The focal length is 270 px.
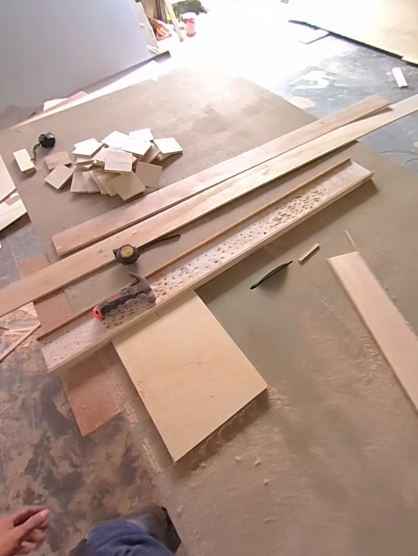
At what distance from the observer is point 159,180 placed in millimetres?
972

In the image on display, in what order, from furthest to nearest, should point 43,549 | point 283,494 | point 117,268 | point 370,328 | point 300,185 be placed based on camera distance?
1. point 43,549
2. point 300,185
3. point 117,268
4. point 370,328
5. point 283,494

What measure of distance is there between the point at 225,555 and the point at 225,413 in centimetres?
22.5

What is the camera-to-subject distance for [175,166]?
1004 millimetres

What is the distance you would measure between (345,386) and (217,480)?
0.34m

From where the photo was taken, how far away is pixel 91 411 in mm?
599

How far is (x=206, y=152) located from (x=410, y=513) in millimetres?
1150

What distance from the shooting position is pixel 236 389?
60.8 centimetres

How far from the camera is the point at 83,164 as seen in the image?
966 millimetres

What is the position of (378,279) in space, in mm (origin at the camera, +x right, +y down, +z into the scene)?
(480, 5, 751)

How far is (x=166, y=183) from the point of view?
0.97 meters

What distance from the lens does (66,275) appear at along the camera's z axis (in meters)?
0.80

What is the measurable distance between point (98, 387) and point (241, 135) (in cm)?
107.1

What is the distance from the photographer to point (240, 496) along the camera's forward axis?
0.52 metres

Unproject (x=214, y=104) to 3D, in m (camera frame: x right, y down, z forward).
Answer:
(0.026, -0.790, 1.207)

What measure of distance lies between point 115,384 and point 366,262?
76.2 cm

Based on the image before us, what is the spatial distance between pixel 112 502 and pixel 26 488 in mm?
381

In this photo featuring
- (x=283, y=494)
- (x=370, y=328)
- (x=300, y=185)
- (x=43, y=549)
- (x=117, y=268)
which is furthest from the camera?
(x=43, y=549)

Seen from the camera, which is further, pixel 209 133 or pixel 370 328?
pixel 209 133

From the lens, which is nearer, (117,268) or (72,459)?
(117,268)

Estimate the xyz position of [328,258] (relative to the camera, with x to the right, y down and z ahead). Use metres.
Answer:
(0.344, -0.055, 0.766)

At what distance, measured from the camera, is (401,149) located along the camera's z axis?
2138mm

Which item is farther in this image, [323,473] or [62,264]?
[62,264]
